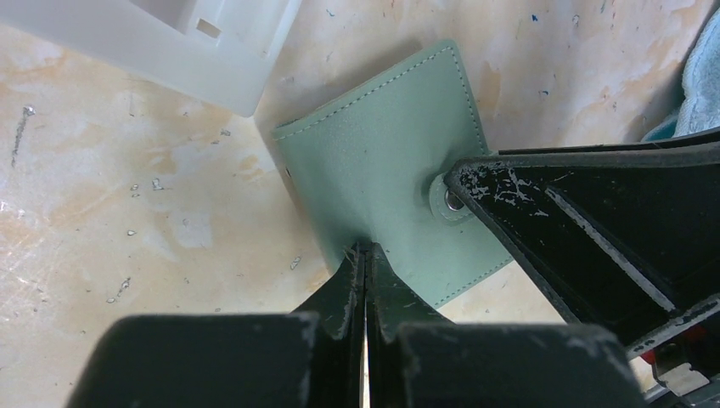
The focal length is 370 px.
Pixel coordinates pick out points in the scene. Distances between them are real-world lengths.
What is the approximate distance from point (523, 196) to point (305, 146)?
77 millimetres

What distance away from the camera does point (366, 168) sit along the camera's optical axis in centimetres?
13.7

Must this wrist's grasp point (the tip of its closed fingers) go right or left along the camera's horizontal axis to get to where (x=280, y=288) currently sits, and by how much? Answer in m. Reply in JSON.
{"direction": "left", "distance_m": 0.036}

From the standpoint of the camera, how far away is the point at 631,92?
0.659 ft

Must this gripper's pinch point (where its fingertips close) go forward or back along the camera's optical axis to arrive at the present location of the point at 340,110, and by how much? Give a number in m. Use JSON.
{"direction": "back", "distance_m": 0.020}

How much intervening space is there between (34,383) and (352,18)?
0.170m

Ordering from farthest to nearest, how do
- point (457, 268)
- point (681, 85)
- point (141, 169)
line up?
point (681, 85) → point (457, 268) → point (141, 169)

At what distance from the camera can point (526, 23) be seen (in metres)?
0.161

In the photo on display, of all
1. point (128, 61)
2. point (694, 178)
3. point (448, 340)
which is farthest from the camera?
point (694, 178)

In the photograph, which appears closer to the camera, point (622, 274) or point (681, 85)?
point (622, 274)

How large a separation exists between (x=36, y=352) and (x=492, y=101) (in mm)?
200

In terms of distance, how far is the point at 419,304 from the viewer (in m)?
0.089

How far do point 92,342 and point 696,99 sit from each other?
30.7 cm

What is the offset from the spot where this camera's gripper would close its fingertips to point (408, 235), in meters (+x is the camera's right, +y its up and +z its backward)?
(0.018, 0.007, -0.002)

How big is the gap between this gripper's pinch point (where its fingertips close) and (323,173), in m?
0.037

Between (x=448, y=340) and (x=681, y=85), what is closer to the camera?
(x=448, y=340)

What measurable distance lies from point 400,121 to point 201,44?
7.8 cm

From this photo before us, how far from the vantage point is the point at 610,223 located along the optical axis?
0.364 ft

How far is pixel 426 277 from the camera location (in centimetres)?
16.0

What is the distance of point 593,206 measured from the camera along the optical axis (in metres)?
0.113

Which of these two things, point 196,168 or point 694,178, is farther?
point 196,168

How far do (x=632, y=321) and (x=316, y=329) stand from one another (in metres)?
0.112

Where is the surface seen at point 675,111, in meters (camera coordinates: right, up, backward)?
(0.184, 0.055, -0.216)

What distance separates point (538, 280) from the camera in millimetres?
121

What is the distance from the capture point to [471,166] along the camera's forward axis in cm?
13.2

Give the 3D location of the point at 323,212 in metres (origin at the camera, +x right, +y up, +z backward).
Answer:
(-0.016, -0.003, -0.139)

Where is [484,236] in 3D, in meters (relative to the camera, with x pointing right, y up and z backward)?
(0.052, -0.014, -0.162)
